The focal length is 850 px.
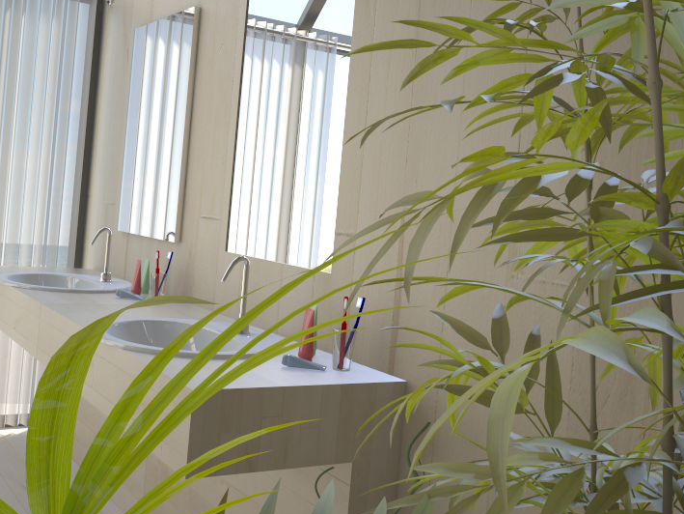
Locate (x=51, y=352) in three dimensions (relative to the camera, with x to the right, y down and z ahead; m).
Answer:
(-0.87, 0.28, 2.56)

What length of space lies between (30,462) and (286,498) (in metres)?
2.01

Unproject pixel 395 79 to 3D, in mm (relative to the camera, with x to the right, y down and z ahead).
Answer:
(130, -432, 2068)

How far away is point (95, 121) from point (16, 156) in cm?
42

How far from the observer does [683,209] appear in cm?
140

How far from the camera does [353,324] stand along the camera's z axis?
7.14 ft

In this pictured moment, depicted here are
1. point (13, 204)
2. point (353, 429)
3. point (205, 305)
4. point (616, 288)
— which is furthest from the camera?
point (13, 204)

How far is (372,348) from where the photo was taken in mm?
2100

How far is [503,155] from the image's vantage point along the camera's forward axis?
1.84 ft

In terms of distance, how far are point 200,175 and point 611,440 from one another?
1893mm

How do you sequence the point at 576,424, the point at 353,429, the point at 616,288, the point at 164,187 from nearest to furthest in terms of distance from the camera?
the point at 616,288 → the point at 576,424 → the point at 353,429 → the point at 164,187

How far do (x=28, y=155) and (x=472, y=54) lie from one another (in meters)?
2.68

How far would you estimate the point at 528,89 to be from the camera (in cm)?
170

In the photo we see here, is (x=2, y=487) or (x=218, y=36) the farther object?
(x=2, y=487)

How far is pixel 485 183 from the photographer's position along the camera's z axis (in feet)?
2.09

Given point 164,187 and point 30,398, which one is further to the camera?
point 30,398

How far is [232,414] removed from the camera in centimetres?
174

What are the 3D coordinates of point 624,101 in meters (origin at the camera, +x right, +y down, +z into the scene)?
(0.32, -0.18, 0.97)

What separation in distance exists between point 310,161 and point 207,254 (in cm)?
70

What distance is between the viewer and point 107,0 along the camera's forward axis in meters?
3.97

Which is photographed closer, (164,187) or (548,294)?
(548,294)

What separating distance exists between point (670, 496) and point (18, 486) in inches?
118

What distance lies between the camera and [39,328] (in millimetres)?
2699
